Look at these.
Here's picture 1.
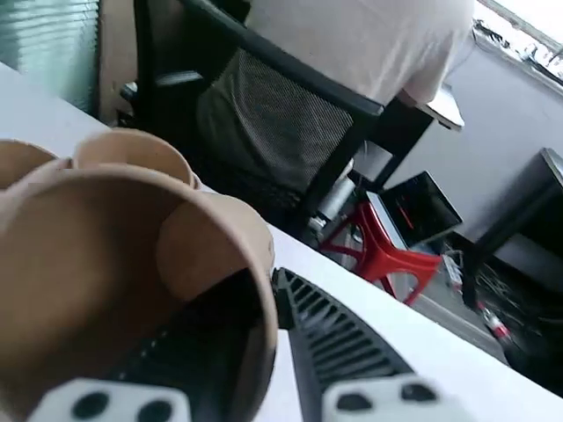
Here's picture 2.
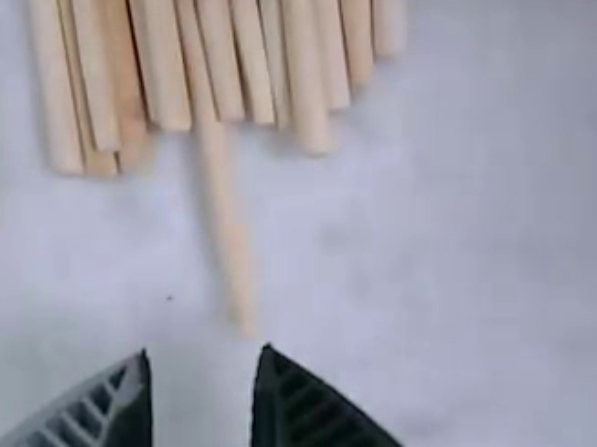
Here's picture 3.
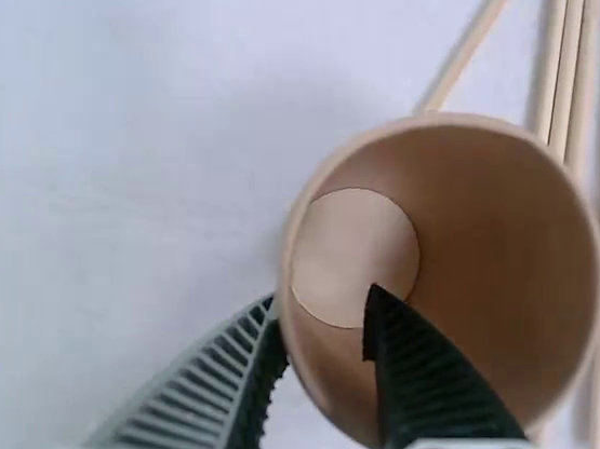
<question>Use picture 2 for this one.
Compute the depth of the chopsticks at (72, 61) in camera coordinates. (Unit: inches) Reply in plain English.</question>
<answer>Somewhere near 7.2 inches.</answer>
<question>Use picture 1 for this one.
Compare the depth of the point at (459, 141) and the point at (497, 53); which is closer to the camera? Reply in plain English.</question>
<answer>Should be the point at (497, 53).</answer>
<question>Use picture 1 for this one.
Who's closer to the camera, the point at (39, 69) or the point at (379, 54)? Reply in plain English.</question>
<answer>The point at (379, 54) is the nearer one.</answer>
